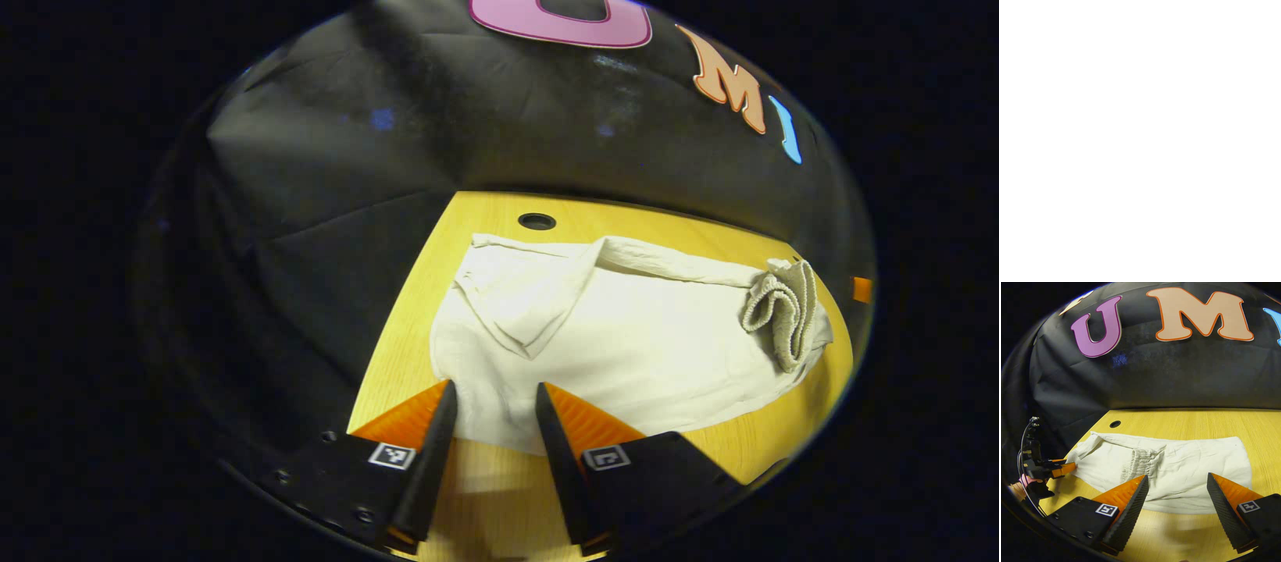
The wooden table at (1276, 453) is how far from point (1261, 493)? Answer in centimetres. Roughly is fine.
17
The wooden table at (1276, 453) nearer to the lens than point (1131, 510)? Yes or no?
No.
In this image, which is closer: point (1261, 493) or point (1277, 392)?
point (1261, 493)
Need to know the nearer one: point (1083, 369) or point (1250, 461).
point (1250, 461)
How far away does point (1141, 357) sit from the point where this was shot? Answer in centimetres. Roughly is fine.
43
